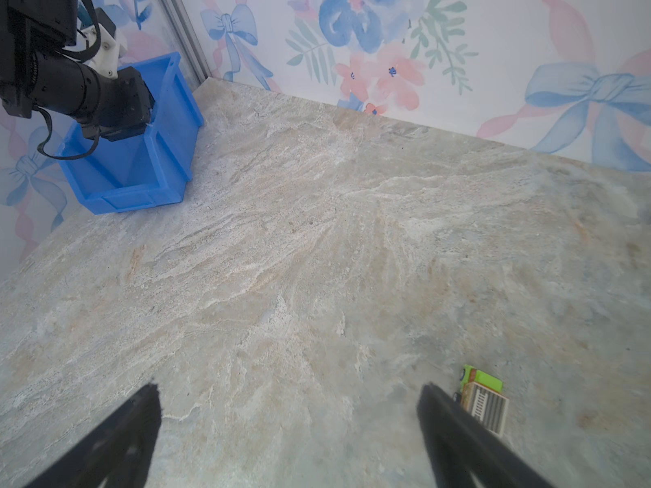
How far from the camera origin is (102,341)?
0.329 metres

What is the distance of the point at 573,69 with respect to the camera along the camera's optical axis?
34.4 cm

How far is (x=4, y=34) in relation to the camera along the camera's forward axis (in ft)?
0.664

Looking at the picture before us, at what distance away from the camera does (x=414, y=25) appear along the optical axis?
0.378 m

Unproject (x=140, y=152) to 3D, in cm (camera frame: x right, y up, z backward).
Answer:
(-36.4, 16.9, -49.6)

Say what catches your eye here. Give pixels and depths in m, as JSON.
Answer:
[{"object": "tiny green-and-tan box", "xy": [484, 397], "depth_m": 0.243}]

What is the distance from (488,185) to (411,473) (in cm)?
32.2

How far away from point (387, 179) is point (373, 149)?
60mm

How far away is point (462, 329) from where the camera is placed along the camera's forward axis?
304 mm

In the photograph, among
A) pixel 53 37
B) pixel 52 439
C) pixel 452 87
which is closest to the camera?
pixel 53 37

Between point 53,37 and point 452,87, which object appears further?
point 452,87

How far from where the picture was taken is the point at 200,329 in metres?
0.327

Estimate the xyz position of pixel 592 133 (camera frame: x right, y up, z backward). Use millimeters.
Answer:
(320, 126, -379)

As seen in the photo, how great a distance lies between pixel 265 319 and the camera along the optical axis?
32.6 cm

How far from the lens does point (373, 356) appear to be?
0.297m

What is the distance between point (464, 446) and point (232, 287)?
0.317 metres

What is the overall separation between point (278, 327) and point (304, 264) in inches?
3.19

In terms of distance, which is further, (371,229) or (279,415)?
(371,229)
